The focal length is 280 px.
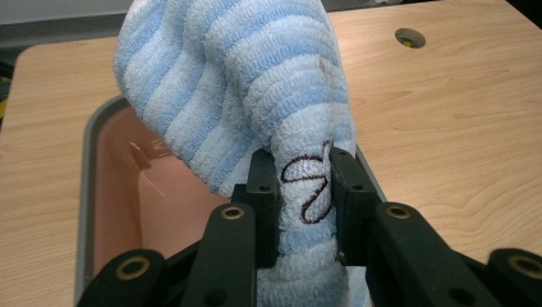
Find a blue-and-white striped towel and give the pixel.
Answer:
[243, 90]

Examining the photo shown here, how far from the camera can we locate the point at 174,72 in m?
0.100

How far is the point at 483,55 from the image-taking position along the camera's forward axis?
424 millimetres

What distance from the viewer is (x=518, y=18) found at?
0.484m

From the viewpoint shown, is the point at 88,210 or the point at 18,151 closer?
the point at 88,210

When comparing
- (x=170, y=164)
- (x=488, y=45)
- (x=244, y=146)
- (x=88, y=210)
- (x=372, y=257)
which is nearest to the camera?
(x=372, y=257)

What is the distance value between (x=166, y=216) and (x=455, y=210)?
29.2 cm

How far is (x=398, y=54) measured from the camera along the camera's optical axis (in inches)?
16.14

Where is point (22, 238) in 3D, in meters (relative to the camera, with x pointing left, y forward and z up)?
(0.219, 0.242, -0.075)

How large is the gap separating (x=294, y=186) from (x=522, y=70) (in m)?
0.510

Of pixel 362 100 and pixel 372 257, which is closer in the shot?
pixel 372 257

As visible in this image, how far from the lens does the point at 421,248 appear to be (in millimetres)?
58

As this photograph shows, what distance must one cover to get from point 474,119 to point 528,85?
12.9 centimetres

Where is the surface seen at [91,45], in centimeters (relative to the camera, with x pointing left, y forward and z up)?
(24.2, 37.0, 14.6)

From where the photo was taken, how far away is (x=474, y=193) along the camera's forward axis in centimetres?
30.0

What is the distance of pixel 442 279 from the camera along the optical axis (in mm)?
50

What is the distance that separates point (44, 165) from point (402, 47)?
1.583 ft

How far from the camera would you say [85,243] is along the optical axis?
16.2cm
